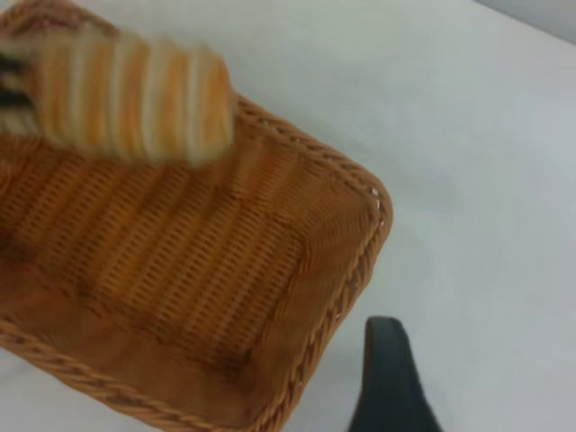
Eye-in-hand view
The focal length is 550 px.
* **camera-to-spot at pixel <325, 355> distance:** 41.9 cm
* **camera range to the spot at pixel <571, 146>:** 50.1 cm
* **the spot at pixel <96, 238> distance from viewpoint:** 41.2 cm
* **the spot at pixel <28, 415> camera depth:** 38.0 cm
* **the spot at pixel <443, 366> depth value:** 42.8 cm
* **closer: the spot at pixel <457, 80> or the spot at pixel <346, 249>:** The spot at pixel <346, 249>
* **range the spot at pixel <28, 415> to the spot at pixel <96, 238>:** 13.0 cm
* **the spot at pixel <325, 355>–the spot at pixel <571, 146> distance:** 29.7 cm
